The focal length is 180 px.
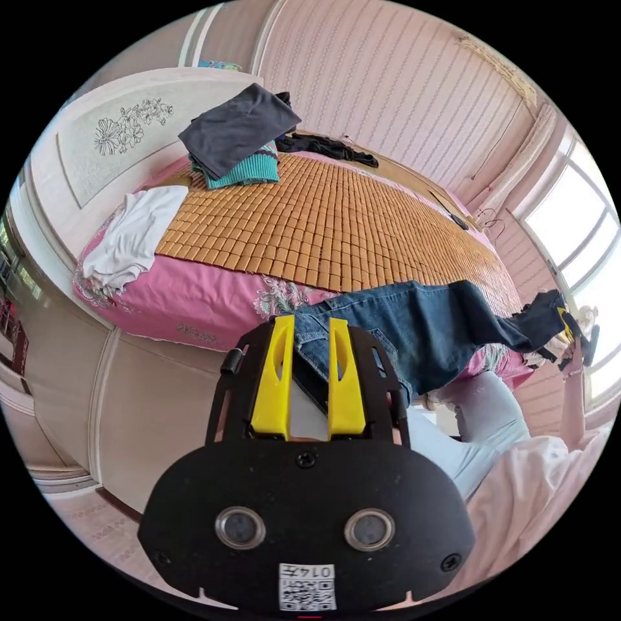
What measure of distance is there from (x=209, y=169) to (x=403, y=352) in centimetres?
84.5

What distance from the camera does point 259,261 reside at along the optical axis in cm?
40.6

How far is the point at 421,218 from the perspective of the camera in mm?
805

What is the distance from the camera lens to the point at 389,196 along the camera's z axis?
81.9cm

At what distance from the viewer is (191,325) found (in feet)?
1.258

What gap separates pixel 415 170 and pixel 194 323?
2.696 metres

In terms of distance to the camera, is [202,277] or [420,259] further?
[420,259]

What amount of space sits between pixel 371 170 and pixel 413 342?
50.72 inches

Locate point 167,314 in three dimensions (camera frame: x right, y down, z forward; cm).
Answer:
(-34.2, -0.6, 35.0)

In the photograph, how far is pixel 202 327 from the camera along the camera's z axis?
1.285ft

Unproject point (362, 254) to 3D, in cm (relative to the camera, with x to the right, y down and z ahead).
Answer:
(14.9, -18.3, 50.5)

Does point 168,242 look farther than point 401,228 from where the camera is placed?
No

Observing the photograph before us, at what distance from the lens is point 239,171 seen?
1.635ft

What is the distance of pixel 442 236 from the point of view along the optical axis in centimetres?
79.1

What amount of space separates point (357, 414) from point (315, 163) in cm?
117.5

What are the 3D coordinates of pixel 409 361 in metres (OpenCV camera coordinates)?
(0.248, 0.114, 0.419)

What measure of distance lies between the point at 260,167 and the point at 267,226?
0.317m

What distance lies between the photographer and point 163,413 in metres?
0.647

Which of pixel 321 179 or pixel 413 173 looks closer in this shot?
pixel 321 179

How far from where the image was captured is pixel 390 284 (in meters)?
0.483

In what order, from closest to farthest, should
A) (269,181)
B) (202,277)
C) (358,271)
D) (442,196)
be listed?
1. (202,277)
2. (358,271)
3. (269,181)
4. (442,196)

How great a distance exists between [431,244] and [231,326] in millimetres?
875

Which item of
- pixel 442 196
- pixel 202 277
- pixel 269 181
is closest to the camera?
pixel 202 277
